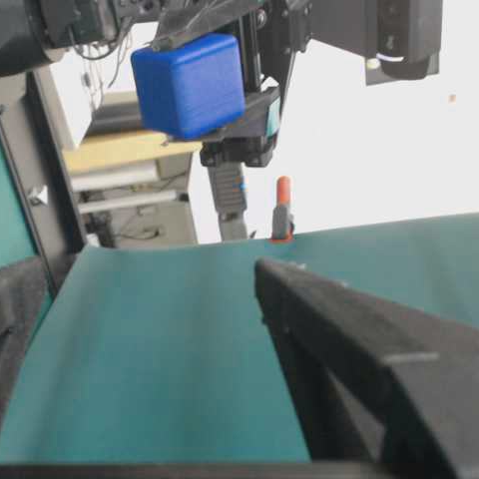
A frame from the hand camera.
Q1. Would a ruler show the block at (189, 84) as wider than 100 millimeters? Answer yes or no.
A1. No

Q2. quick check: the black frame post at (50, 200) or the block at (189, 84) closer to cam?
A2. The block

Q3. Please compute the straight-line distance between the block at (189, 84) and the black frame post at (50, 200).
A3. 592 millimeters

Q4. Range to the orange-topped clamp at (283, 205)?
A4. 918 millimeters

